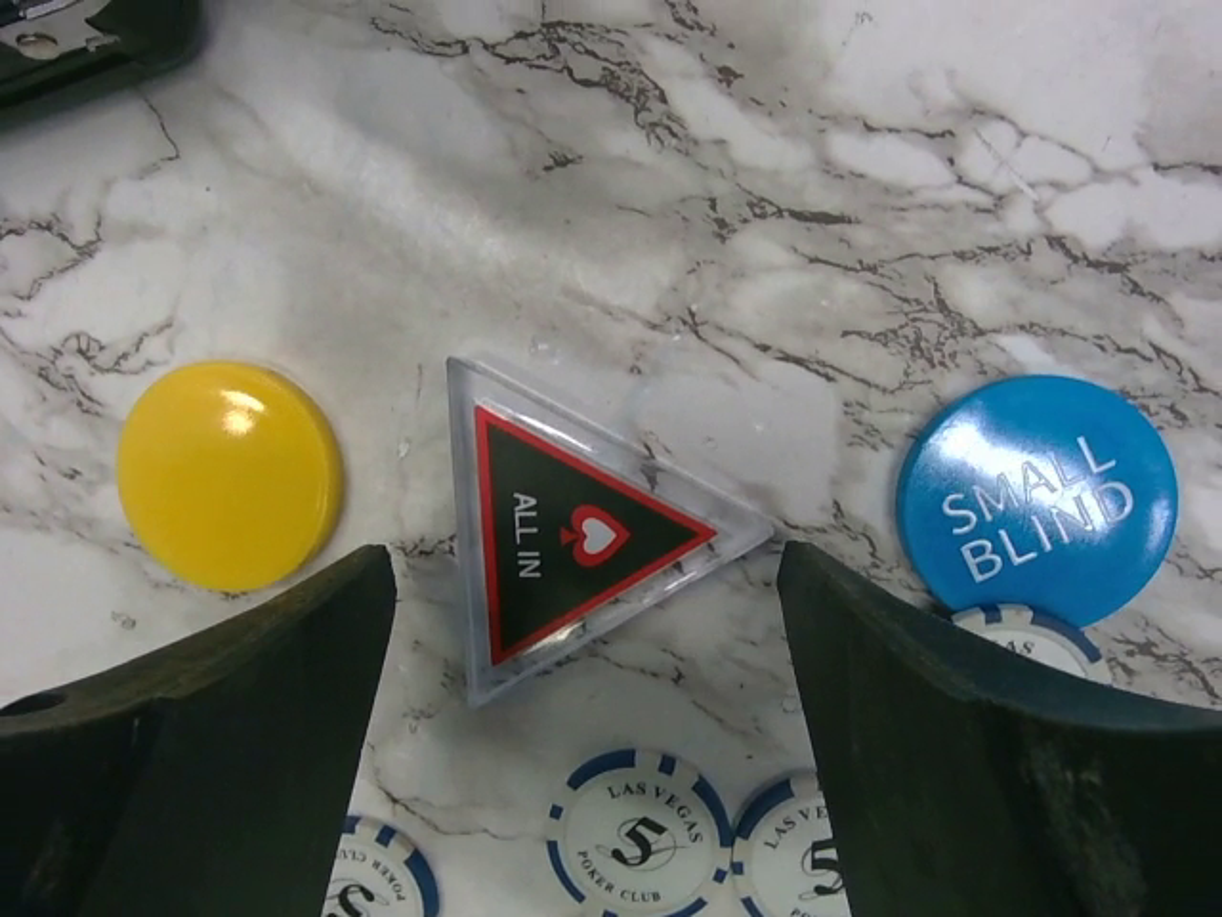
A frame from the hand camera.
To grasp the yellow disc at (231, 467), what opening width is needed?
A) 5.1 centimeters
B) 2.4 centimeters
A
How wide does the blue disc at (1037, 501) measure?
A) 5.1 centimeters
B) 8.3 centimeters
A
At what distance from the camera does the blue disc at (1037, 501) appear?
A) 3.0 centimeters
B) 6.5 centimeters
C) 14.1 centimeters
C
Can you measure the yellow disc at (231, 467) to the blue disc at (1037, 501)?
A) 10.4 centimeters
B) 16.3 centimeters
B
